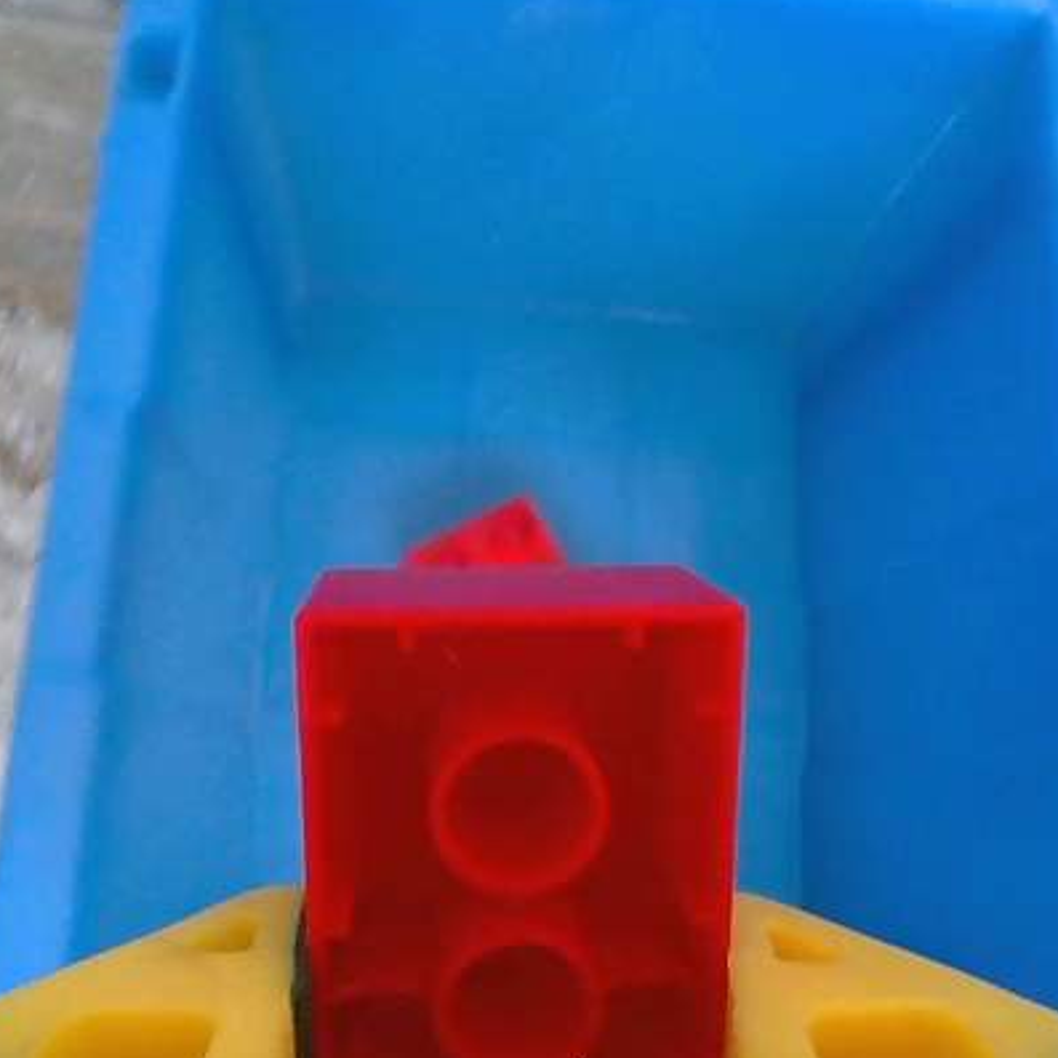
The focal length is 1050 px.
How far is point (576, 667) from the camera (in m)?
0.07
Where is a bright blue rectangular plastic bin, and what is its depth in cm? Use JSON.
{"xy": [704, 235], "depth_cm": 22.3}
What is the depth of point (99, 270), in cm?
14.2
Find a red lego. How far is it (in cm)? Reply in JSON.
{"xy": [521, 736], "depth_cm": 6.7}
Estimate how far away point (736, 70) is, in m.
0.18
